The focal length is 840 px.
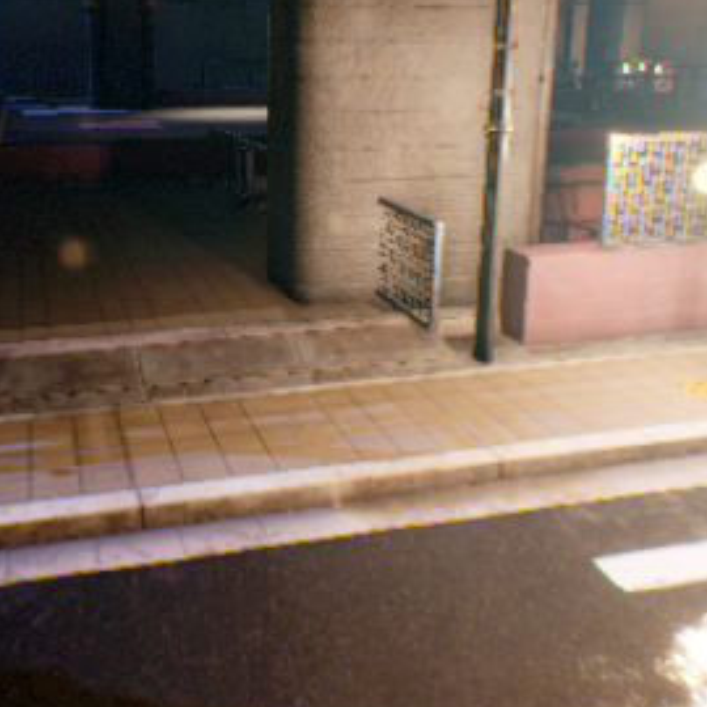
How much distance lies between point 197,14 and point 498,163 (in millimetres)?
44406

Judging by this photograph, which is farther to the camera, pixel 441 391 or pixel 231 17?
pixel 231 17

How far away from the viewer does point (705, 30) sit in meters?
40.2

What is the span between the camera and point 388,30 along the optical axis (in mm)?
9127

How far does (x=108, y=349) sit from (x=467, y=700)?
4791mm

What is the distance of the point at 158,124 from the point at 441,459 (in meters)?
26.7

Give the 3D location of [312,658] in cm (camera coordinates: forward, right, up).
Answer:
(506, -27, -169)

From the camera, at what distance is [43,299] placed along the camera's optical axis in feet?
31.8

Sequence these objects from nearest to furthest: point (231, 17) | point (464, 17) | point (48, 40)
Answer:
point (464, 17), point (48, 40), point (231, 17)

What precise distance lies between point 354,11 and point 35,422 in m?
5.49

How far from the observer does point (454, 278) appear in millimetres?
10537

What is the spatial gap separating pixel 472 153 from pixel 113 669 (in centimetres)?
721

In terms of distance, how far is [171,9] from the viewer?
1817 inches

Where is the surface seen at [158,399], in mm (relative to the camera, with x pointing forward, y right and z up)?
(7674, -1820, -397)

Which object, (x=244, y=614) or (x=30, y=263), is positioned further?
(x=30, y=263)

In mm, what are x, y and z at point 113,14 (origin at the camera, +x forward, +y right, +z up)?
(35050, -10784, 15353)

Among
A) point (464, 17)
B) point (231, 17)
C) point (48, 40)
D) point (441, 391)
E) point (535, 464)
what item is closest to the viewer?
point (535, 464)

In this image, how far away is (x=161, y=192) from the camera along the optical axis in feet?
54.9

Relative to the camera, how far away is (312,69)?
901 cm

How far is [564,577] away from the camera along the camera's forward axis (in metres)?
6.00

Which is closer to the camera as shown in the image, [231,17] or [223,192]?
[223,192]

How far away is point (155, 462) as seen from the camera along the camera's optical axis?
6.58 meters

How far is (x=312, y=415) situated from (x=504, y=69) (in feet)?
12.0
